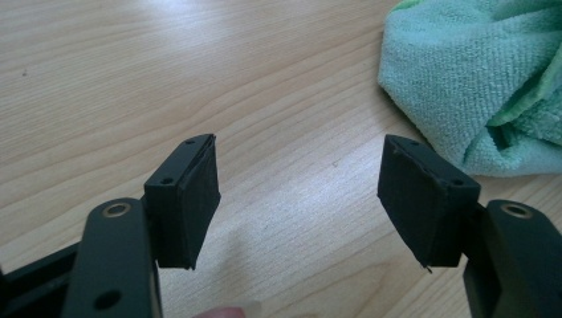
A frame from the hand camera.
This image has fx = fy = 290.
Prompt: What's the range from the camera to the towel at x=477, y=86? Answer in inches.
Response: 5.6 inches

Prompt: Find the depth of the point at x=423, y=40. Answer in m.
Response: 0.165 meters

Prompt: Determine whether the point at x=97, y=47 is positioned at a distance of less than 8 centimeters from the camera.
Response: Nope

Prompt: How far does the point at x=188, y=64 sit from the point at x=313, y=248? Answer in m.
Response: 0.143 meters

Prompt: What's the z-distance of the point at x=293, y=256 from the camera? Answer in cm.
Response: 13.1 centimeters

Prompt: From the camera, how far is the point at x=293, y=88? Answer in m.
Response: 0.184 meters

